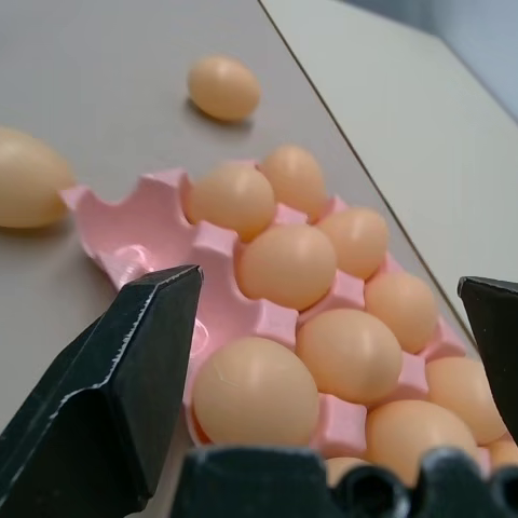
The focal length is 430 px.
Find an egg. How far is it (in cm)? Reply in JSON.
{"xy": [14, 175], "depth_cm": 16.0}
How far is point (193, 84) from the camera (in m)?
0.27
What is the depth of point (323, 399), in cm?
15.9
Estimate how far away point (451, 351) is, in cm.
21.1
